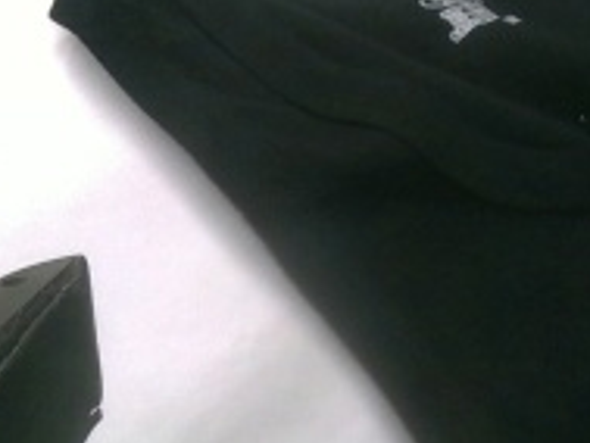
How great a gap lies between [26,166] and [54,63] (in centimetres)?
3.4

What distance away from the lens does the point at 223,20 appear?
19.7cm

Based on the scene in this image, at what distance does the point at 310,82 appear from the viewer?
0.19 metres

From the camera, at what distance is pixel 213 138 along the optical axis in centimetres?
18.0

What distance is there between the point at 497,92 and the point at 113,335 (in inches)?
4.87

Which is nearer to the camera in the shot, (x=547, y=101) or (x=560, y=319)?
(x=560, y=319)

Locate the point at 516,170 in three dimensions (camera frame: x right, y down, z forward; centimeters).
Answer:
(5.9, -1.4, 17.7)

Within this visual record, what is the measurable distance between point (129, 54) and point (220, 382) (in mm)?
96

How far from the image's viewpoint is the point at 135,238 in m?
0.17

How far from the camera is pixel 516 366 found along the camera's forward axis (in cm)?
15.0

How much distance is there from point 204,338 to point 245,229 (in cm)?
3.0

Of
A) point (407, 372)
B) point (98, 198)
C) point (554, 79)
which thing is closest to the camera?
point (407, 372)

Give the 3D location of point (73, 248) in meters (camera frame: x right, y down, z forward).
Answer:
(-0.053, 0.007, 0.166)

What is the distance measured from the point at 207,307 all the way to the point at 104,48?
8.2 centimetres

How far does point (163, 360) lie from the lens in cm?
15.3

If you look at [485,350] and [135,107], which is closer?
[485,350]

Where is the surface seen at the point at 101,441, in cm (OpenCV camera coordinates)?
(-4.1, 4.7, 14.4)

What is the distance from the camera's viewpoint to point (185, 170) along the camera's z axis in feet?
0.59

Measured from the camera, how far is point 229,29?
0.643 ft

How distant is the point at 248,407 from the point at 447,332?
4.9cm

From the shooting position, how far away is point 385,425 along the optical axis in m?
0.15

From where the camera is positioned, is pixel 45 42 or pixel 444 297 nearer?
pixel 444 297

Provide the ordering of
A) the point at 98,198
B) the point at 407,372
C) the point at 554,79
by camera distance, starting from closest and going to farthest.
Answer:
1. the point at 407,372
2. the point at 98,198
3. the point at 554,79
